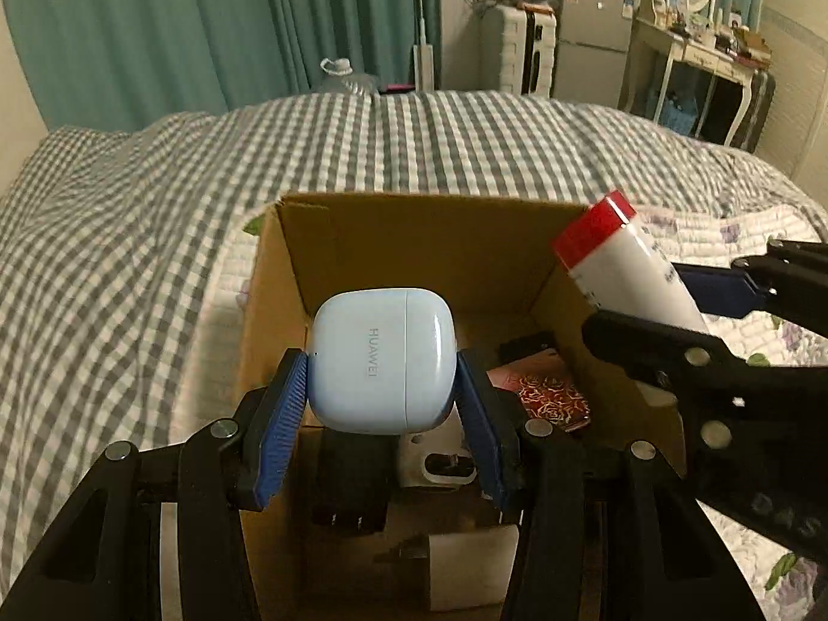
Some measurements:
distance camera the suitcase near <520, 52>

Looks like 54.8 in.

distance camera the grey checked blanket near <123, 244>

Looks like 10.7 in.

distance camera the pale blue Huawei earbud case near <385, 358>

Looks like 4.3 in.

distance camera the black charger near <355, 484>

Looks like 6.4 in.

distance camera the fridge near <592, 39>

Looks like 51.1 in.

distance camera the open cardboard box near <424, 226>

Looks like 8.0 in.

